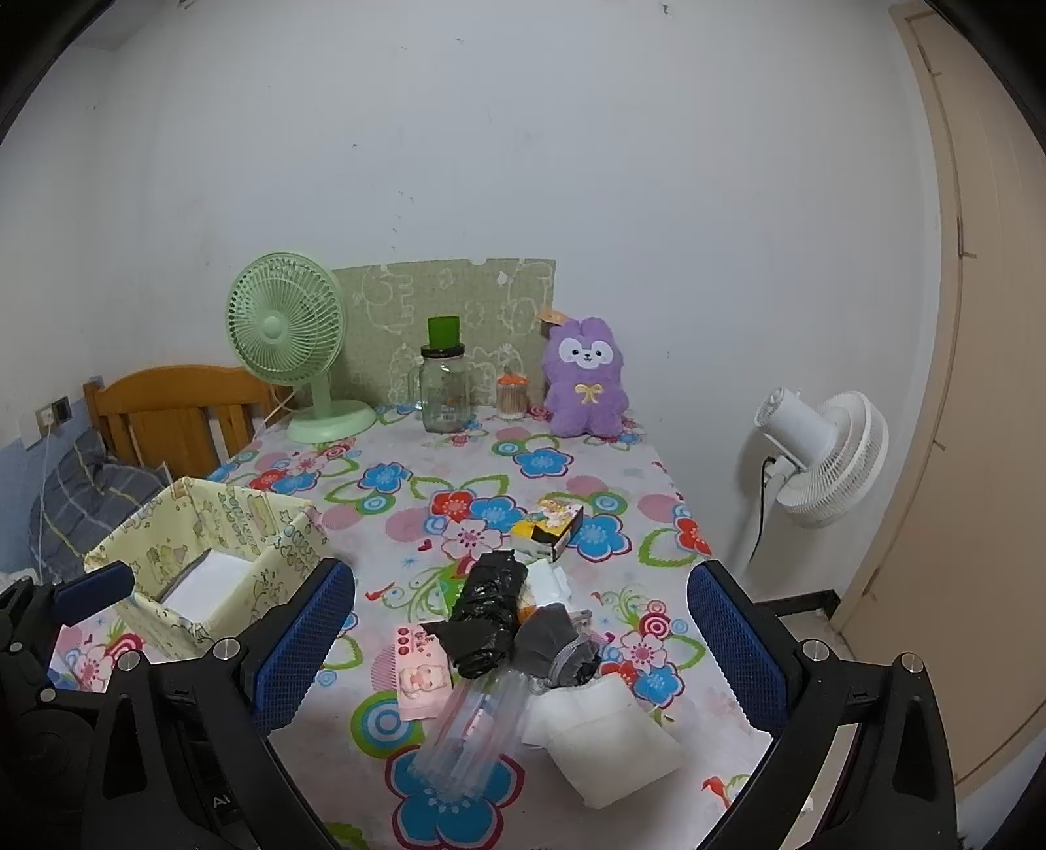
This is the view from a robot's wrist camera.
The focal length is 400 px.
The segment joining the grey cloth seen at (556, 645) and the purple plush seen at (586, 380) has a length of 0.47 m.
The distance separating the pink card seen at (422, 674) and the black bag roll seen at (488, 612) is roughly 0.07 m.
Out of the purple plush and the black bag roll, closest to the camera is the black bag roll.
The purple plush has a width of 0.13 m.
